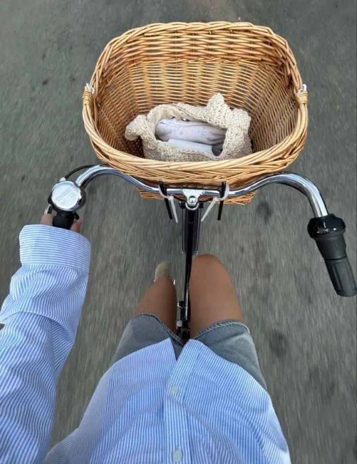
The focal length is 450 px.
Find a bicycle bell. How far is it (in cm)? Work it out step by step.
Location: (66, 196)
Edges: (48, 196), (85, 196)
Span in the image = 85 - 48 = 37 px
Real span ≈ 6.4 cm
Distance from the camera = focal length * real span / span in the image = 450 * 6.4 / 37 = 77.8 cm
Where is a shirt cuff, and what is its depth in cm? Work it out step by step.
Location: (54, 247)
Edges: (20, 240), (90, 254)
Span in the image = sqrt((90 - 20)^2 + (254 - 240)^2) = 71 px
Real span ≈ 12.0 cm
Distance from the camera = focal length * real span / span in the image = 450 * 12.0 / 71 = 76.1 cm
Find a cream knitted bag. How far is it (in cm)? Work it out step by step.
Location: (193, 113)
Edges: (125, 133), (248, 128)
Span in the image = sqrt((248 - 125)^2 + (133 - 128)^2) = 123 px
Real span ≈ 28.9 cm
Distance from the camera = focal length * real span / span in the image = 450 * 28.9 / 123 = 105.7 cm
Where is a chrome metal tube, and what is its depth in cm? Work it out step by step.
Location: (215, 192)
Edges: (79, 177), (320, 194)
Span in the image = sqrt((320 - 79)^2 + (194 - 177)^2) = 242 px
Real span ≈ 44.2 cm
Distance from the camera = focal length * real span / span in the image = 450 * 44.2 / 242 = 82.2 cm
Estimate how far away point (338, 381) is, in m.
1.27
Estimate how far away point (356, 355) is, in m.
1.30
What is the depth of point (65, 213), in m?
0.80
